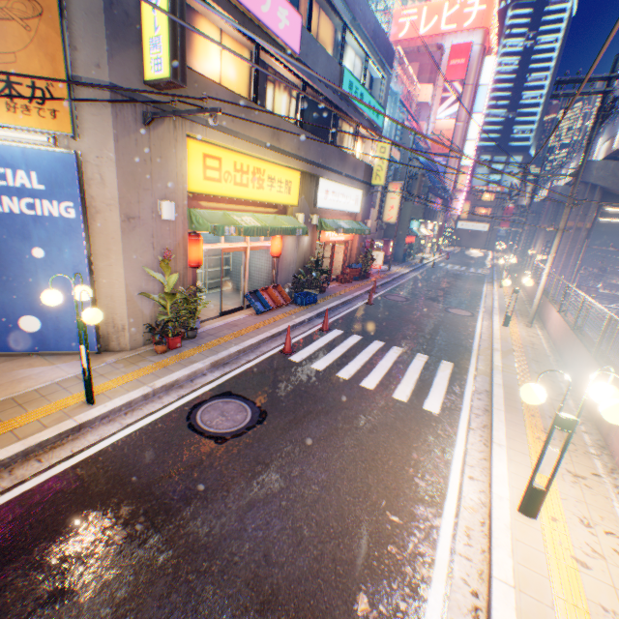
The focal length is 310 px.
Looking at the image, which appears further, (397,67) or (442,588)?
(397,67)

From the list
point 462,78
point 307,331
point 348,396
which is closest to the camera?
point 348,396

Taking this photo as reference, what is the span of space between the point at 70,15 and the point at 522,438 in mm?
11678

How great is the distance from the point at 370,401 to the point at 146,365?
17.4 feet

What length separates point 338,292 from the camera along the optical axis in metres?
16.0

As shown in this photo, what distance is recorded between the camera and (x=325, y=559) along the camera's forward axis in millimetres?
3791

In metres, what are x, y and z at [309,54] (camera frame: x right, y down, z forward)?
(0.02, -9.18, 11.15)

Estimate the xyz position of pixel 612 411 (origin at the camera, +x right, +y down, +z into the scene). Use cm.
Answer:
(337, 113, 344)

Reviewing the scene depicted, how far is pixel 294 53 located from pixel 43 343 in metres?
11.2

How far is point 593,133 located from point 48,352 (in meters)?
18.4

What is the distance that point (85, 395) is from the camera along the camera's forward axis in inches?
236

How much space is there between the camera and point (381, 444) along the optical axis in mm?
5836

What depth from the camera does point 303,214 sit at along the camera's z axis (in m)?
13.0

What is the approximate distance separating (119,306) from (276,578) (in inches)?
257

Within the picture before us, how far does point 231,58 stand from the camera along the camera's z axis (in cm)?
909

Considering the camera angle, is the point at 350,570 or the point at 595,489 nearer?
the point at 350,570

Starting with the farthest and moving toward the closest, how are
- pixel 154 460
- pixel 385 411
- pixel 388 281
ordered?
pixel 388 281 → pixel 385 411 → pixel 154 460

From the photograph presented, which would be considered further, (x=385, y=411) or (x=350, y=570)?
(x=385, y=411)

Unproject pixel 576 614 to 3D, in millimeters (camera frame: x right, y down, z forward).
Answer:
(2862, 3266, 3312)

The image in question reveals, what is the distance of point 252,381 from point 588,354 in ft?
28.6

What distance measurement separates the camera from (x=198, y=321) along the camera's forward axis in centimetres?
946

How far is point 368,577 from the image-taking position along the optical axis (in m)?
3.65

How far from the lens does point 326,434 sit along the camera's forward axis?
593 centimetres
